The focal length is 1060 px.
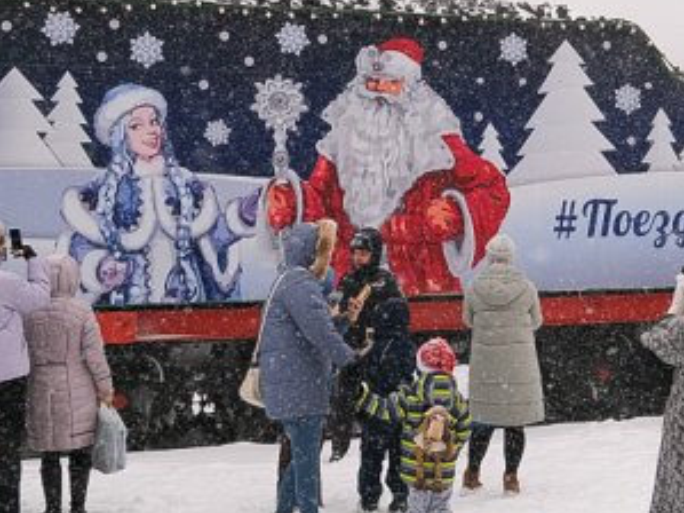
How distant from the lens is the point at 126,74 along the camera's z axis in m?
7.67

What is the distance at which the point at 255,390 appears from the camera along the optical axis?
5.60 m

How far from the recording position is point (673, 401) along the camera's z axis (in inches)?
173

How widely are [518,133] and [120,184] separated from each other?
313 cm

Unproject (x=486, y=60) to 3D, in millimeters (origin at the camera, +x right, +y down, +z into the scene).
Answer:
(1158, -1573, 8395)

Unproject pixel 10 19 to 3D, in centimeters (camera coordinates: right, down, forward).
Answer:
(-228, -164, 742)

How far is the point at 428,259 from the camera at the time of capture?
832 cm

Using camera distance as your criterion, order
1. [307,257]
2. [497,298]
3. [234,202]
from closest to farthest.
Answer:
[307,257], [497,298], [234,202]

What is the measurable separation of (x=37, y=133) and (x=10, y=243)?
92 centimetres

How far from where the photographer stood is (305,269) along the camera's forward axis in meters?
5.26

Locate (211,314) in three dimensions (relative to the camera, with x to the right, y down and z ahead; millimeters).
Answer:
(-928, 411, 7813)

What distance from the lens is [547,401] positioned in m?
8.79

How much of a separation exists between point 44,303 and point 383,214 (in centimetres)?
314

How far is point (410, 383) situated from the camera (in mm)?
5584

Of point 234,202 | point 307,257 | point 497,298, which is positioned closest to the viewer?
point 307,257

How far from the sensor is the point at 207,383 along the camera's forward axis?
8.00 m

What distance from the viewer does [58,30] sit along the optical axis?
7.50 m

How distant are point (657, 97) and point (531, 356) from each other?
3.19 metres

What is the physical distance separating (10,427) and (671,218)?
554 centimetres

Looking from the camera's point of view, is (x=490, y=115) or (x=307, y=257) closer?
(x=307, y=257)

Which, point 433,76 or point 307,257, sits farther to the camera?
point 433,76

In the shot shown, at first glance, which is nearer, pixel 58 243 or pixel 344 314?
pixel 344 314

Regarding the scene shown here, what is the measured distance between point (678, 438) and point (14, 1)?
17.7 ft
